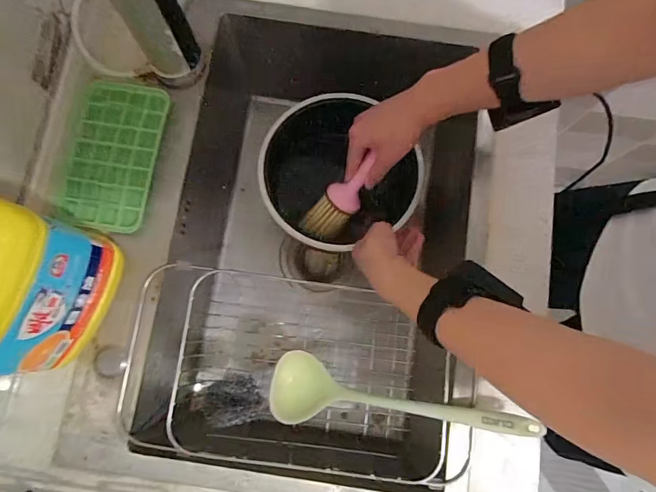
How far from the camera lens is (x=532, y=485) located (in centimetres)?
46.5

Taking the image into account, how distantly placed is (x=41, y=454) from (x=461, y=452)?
1.509 feet

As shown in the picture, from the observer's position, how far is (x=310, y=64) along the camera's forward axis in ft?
1.972

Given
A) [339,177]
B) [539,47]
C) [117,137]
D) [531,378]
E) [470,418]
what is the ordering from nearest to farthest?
[531,378] < [539,47] < [470,418] < [117,137] < [339,177]

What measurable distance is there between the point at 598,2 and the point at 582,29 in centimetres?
2.0

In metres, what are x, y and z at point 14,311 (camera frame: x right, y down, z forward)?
(-0.257, 0.053, 0.350)

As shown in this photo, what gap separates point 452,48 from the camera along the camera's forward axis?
56.0cm

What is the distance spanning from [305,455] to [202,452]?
11.3 cm

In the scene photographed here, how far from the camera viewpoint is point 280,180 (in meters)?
0.656

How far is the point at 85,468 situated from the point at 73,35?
488 mm

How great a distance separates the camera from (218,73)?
2.003ft

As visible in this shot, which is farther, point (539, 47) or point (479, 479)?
point (479, 479)

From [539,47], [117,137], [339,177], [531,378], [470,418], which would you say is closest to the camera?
[531,378]

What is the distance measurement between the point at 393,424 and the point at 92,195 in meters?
0.462

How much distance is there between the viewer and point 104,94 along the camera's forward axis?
20.20 inches

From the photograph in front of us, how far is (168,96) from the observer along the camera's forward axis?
51.9 cm

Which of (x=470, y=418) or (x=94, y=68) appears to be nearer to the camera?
(x=470, y=418)

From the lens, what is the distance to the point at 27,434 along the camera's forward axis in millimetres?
464

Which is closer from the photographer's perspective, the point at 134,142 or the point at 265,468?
the point at 265,468

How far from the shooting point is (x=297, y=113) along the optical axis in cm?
61.2

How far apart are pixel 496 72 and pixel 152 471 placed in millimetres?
548

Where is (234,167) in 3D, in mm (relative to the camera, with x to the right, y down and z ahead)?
(-149, -124, 679)

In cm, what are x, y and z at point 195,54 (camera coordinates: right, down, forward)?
(-15.7, -22.7, 50.6)
